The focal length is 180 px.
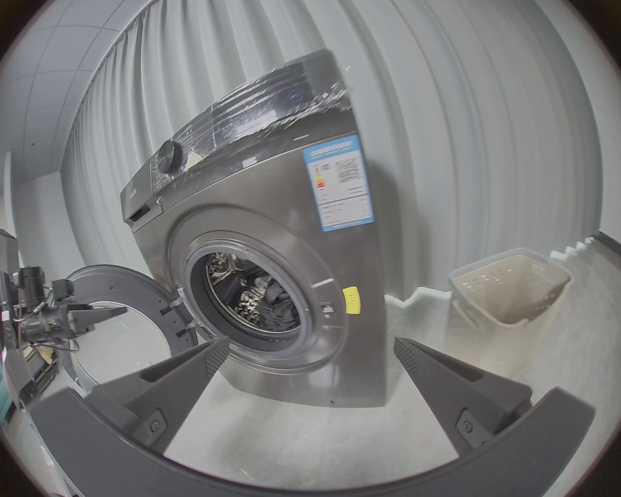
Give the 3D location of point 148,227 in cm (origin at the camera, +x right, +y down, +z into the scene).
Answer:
(-38.0, -5.1, 32.4)

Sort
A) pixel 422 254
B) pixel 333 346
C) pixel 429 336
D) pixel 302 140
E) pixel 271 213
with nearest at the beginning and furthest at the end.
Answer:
pixel 302 140, pixel 271 213, pixel 333 346, pixel 429 336, pixel 422 254

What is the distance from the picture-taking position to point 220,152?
0.22 metres

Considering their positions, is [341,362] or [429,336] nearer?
[341,362]

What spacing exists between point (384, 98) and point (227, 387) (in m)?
1.38

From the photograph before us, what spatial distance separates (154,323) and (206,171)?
398 mm

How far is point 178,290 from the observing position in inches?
15.60

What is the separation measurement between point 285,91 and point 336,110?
70mm

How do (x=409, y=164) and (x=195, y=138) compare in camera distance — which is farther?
(x=409, y=164)

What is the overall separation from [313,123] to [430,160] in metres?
0.69

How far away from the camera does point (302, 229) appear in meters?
0.25

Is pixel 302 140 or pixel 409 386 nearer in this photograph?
pixel 302 140

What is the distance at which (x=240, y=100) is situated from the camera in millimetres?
191

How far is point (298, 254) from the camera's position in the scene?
0.27m

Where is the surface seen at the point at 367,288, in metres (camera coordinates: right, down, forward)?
(0.087, 0.062, 0.262)

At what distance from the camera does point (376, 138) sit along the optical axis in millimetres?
616

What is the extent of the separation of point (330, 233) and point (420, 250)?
0.72 meters

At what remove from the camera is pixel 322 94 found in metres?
0.17

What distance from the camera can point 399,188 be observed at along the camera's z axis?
26.01 inches

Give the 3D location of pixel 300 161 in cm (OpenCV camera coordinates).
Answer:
(-1.2, -11.0, 21.0)

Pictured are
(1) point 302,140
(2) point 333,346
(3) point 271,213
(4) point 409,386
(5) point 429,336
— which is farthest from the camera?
(5) point 429,336

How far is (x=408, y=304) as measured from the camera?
32.51 inches

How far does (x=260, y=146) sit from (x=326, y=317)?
29.3cm
